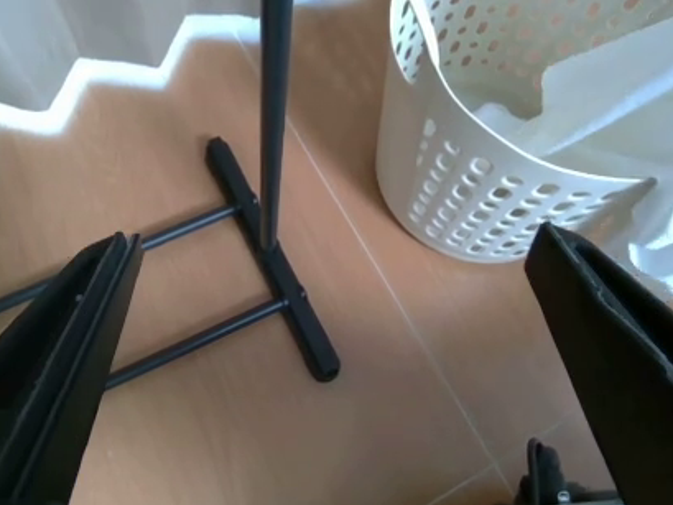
Camera-to-spot at [552, 377] range? 0.776m
How much distance lies between the spot at [552, 377] and the spot at [584, 48], point to point? 0.469m
Find the depth of the spot at [171, 380]. 0.705m
Quick check: how far is the spot at [451, 499] from the spot at [211, 372]? 0.352m
please estimate depth for the spot at [451, 499] 0.692m
